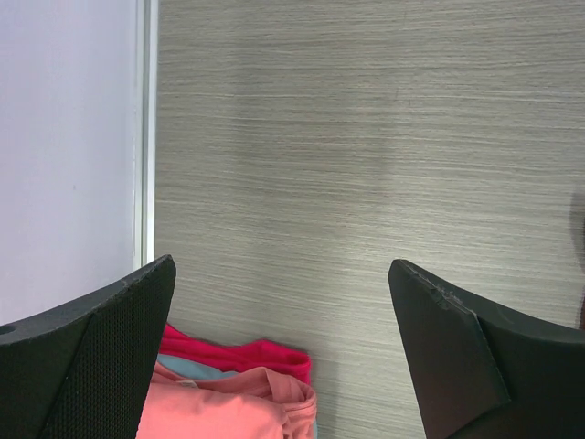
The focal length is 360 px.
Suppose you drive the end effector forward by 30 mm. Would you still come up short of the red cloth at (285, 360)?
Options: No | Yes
Yes
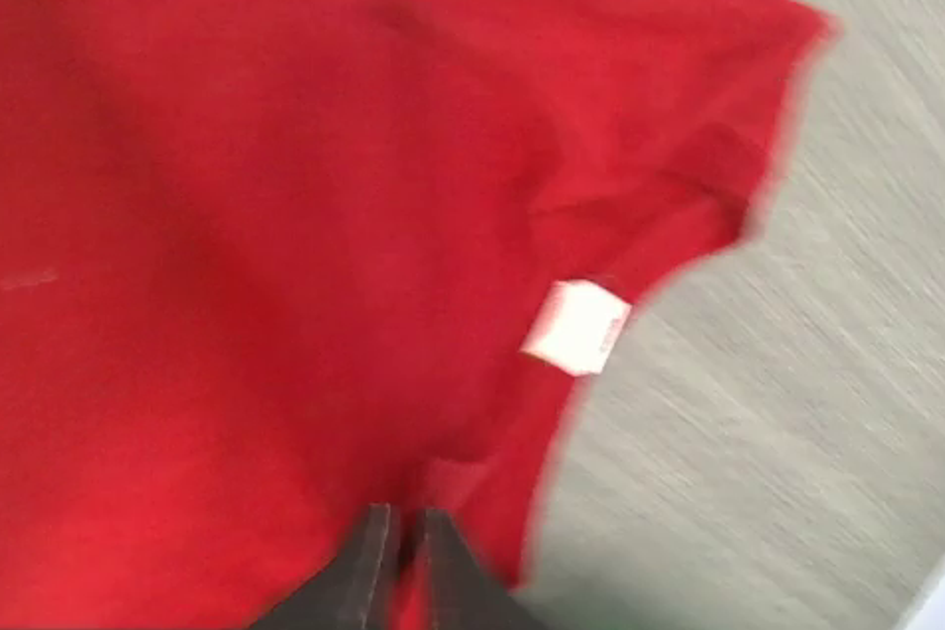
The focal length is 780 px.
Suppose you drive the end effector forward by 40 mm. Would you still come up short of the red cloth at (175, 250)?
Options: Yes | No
Yes
